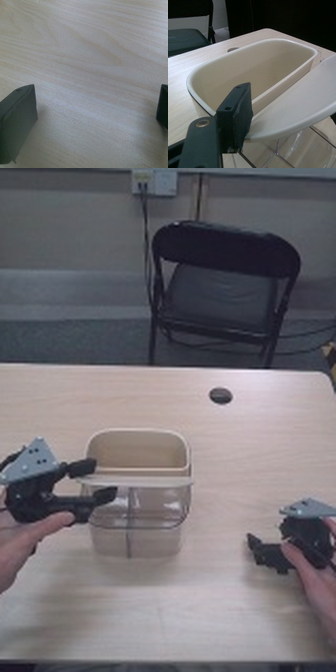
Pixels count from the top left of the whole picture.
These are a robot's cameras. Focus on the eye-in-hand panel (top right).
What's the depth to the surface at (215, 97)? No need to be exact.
~19 centimeters
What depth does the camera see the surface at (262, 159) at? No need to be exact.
~22 centimeters
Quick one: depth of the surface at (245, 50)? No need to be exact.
~20 centimeters
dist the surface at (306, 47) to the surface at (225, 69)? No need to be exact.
~11 centimeters
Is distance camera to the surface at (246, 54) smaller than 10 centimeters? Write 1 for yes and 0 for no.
0
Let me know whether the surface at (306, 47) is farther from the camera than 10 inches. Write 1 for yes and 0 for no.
0
